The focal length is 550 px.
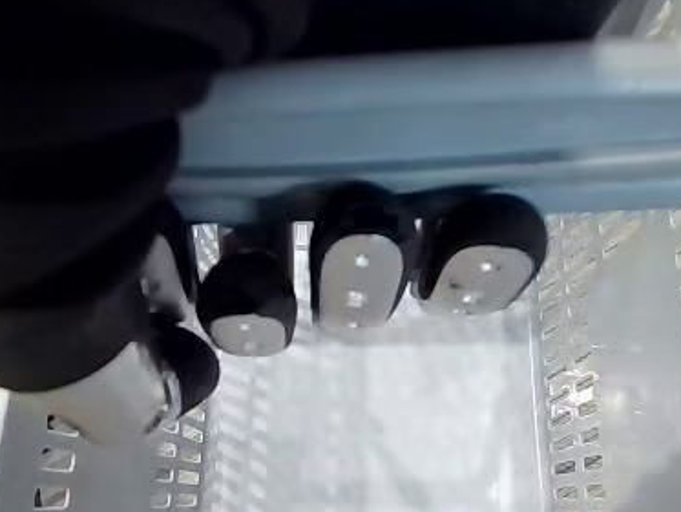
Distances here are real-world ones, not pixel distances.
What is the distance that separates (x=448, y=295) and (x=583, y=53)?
0.121ft

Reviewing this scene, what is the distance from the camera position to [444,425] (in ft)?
1.070

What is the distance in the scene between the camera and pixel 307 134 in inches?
2.96

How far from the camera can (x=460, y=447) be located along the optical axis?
32.1 centimetres

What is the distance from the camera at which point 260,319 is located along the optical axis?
0.296 ft

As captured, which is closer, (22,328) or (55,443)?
(22,328)

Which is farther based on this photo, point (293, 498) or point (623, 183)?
point (293, 498)

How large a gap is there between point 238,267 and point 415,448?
0.264 meters

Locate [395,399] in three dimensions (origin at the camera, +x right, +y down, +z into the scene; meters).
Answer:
(0.033, 0.087, 0.333)

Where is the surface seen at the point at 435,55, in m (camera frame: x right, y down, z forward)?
(0.010, -0.023, 0.072)

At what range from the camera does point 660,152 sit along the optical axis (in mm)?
83

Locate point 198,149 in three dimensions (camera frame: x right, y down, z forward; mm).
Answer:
(-19, -14, 76)

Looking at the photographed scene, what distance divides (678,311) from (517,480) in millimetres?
152

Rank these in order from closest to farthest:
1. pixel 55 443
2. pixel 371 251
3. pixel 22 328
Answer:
pixel 22 328
pixel 371 251
pixel 55 443

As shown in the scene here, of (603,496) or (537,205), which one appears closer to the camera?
(537,205)

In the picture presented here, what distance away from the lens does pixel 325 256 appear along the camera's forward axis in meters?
0.082

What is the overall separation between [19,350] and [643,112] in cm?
8.0

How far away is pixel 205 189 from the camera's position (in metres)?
0.083

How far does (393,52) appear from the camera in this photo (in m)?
0.071

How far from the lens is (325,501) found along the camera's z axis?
1.023 feet

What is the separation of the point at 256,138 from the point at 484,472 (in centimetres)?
29.3

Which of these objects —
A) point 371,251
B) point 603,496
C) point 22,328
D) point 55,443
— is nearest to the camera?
point 22,328

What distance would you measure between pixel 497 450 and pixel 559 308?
8.6 centimetres
